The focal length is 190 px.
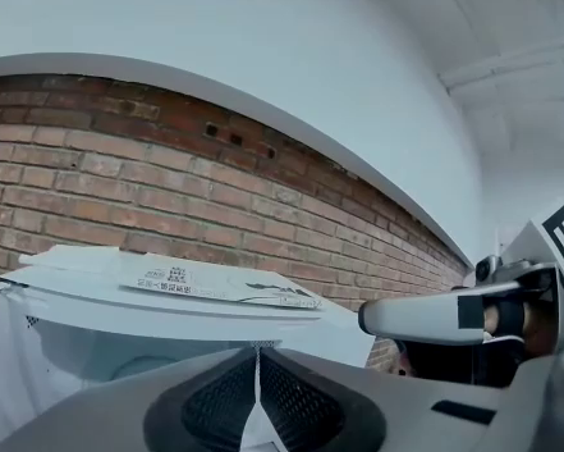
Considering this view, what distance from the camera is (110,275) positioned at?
0.150 m

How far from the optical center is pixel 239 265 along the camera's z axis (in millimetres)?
544

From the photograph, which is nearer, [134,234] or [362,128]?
[134,234]

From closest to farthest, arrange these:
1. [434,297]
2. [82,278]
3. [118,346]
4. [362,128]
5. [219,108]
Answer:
[434,297], [82,278], [118,346], [219,108], [362,128]

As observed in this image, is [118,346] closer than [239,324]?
No

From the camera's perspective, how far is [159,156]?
0.437 meters

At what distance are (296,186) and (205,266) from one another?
0.437 meters

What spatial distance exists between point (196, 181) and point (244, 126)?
227mm

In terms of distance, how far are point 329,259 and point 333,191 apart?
254mm

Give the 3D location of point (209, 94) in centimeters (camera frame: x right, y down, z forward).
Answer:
(-17.3, -33.9, 42.8)

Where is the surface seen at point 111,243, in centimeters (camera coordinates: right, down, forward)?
(-42.1, 3.4, 37.4)

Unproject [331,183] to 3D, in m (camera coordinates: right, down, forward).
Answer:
(0.186, -0.158, 0.724)

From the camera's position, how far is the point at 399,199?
0.831 metres

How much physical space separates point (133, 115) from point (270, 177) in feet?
1.405

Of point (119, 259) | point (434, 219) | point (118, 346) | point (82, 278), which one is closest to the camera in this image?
point (82, 278)

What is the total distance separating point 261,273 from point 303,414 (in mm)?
300

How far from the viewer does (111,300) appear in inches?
4.63

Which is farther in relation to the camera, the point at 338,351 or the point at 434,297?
the point at 338,351

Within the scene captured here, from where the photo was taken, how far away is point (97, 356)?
0.700ft

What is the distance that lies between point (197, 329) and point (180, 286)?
0.163ft

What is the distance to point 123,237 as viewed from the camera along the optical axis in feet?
1.278

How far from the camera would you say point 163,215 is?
44.2 cm

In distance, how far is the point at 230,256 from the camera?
0.531 m
